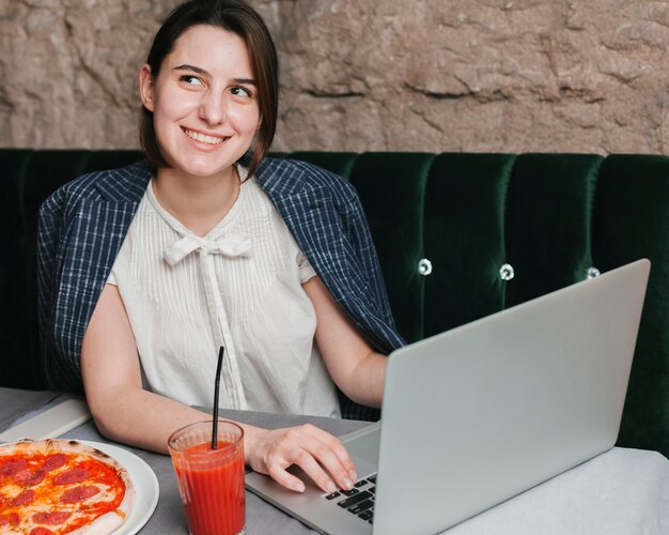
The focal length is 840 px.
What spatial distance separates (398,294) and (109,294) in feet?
1.81

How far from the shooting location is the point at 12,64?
2145 millimetres

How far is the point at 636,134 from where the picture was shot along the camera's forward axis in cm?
170

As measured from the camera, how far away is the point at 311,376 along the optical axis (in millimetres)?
1521

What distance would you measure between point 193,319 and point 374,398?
33 centimetres

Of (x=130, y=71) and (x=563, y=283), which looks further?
(x=130, y=71)

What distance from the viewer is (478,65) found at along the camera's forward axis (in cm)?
177

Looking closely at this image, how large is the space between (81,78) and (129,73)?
14cm

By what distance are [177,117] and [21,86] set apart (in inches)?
39.1

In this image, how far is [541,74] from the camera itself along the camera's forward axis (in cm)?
173

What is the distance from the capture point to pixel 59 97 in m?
2.16

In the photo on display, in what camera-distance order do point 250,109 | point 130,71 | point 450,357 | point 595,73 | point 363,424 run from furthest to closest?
point 130,71
point 595,73
point 250,109
point 363,424
point 450,357

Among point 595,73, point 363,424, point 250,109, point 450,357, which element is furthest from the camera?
point 595,73

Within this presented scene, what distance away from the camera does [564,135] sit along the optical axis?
1745mm

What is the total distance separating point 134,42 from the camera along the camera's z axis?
6.76 ft

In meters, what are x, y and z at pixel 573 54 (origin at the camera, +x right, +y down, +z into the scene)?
(0.48, -0.43, 1.69)

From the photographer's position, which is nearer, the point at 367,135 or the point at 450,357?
the point at 450,357

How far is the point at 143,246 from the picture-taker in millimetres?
1430

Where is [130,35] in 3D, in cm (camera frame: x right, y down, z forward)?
(-50, -57, 206)

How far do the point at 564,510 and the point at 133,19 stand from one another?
1.62 meters

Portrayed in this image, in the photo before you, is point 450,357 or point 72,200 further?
point 72,200

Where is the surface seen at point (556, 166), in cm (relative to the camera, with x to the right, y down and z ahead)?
(39, -18, 147)

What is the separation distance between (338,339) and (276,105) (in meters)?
0.42
